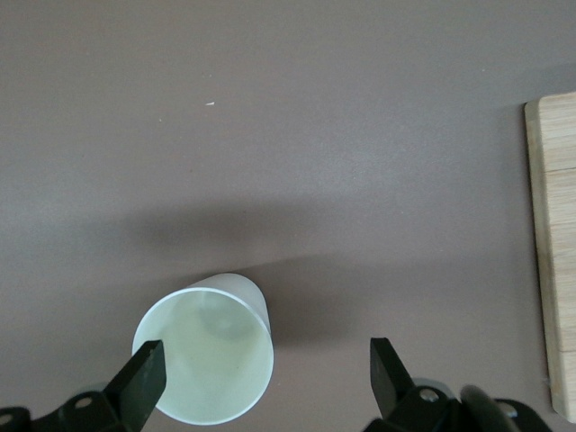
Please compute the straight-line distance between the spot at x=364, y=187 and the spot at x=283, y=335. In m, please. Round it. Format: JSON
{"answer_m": 0.13}
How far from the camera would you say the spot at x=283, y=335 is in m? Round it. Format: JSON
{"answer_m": 0.27}
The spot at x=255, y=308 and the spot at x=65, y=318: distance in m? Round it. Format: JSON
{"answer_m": 0.17}
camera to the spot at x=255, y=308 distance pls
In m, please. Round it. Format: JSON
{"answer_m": 0.19}
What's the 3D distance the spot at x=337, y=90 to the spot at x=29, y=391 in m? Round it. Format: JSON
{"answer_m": 0.33}
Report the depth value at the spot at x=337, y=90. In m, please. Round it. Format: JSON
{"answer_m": 0.25}
